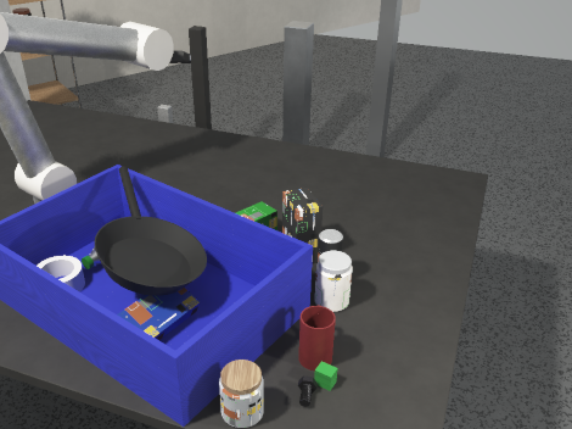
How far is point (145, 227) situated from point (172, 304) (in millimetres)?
206

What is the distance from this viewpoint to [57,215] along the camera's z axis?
141.5cm

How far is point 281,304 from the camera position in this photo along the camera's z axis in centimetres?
121.5

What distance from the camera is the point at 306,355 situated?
1.167 meters

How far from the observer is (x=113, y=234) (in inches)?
51.71

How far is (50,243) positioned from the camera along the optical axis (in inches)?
56.01

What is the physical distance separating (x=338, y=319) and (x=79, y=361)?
544mm

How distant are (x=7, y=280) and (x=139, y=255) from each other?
0.281m

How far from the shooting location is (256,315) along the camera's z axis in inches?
44.98

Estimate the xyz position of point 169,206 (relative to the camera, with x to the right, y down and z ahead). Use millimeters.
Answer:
(-282, -19, 1460)

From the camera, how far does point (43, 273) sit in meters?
1.149

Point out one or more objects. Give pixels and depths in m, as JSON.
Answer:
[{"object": "box", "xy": [302, 217], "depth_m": 1.392}, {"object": "jar", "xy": [334, 280], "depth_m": 1.276}, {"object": "block", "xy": [325, 375], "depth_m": 1.123}]

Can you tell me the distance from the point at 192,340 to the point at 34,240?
59.2cm

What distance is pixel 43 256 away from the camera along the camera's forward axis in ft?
4.650

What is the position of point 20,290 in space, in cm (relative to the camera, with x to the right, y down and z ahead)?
(-55.9, 15.9, 124.4)
